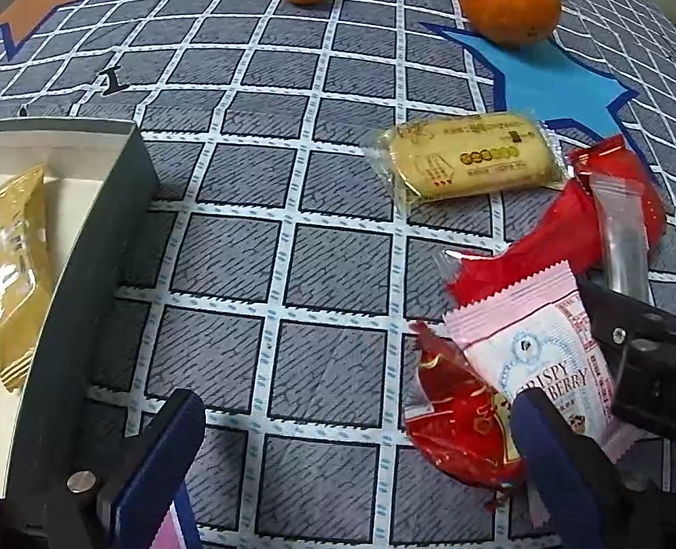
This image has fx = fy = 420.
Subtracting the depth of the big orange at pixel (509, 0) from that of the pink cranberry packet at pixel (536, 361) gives -80mm.
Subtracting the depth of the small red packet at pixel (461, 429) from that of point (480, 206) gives 51mm.
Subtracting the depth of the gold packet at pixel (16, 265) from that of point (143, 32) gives 94mm.
